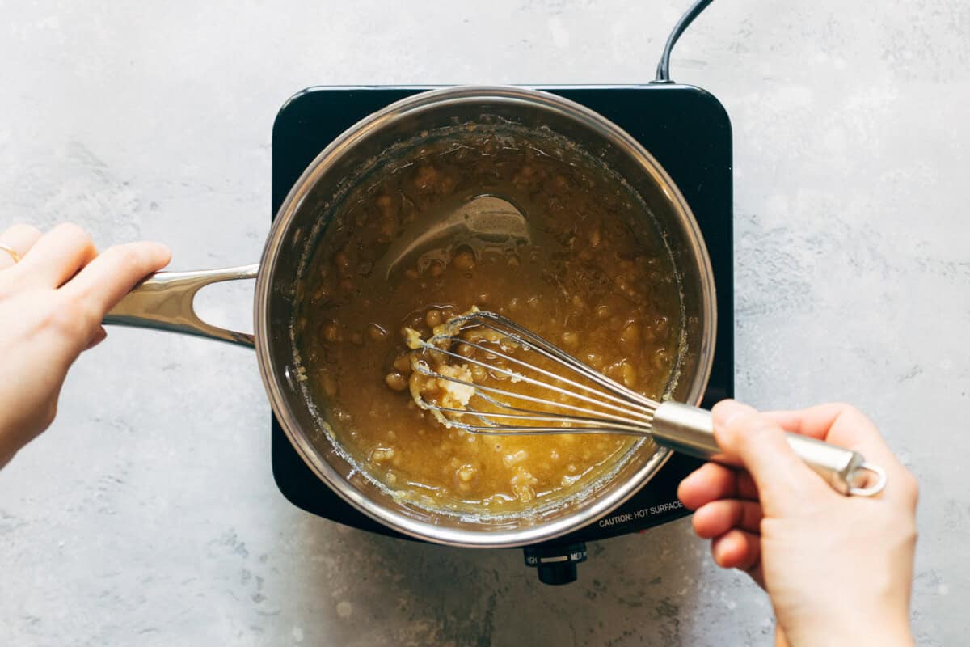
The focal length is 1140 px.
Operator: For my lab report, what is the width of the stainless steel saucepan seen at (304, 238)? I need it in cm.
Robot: about 20.5 cm
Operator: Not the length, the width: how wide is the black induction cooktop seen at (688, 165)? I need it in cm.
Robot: about 26.0 cm
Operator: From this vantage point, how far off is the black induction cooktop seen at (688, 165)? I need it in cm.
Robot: about 55.7 cm
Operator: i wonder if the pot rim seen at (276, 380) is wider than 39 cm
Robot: no
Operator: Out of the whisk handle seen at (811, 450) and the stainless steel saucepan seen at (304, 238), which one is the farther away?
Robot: the stainless steel saucepan
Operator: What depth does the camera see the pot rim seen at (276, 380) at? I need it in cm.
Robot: about 51.7 cm
